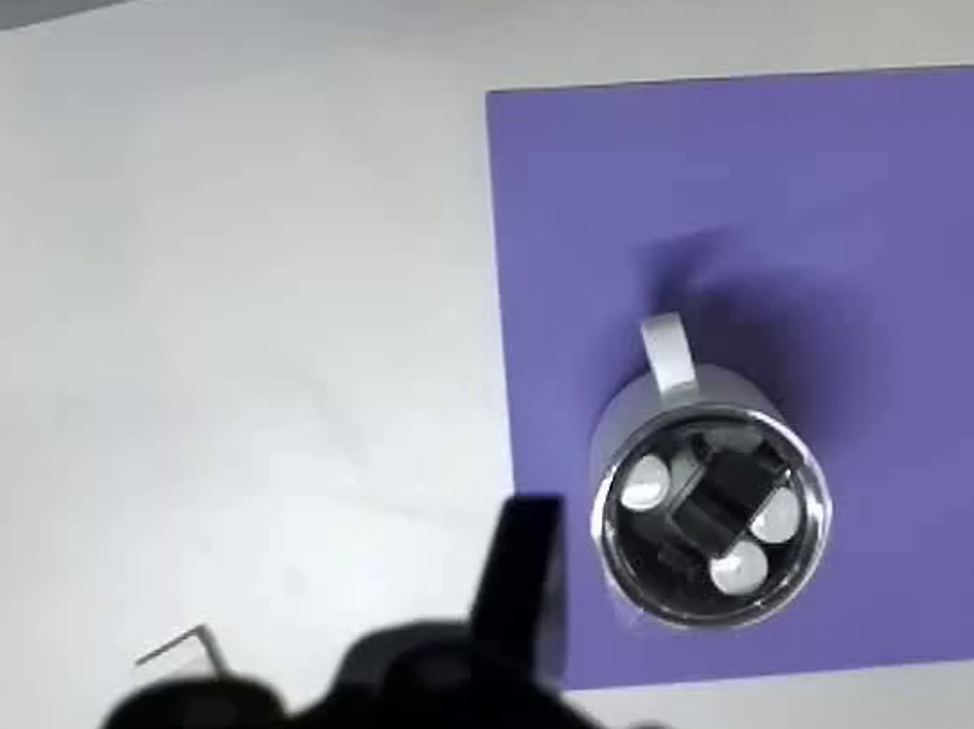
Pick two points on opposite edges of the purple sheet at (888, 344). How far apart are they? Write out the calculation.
Physical span ≈ 25.8 cm
Opposite edges: (873, 72), (906, 660)
Span in pixels = √((906 − 873)² + (660 − 72)²) = 589 px
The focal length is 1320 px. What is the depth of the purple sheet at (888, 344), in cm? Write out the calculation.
Distance from the camera = focal length × physical span / span in pixels = 1320 × 25.8 / 589 = 57.8 cm
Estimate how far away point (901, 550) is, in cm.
58.2
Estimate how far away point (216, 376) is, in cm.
54.3
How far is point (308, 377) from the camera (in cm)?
54.6
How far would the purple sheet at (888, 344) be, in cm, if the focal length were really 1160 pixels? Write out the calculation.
Distance from the camera = focal length × physical span / span in pixels = 1160 × 25.8 / 589 = 50.8 cm
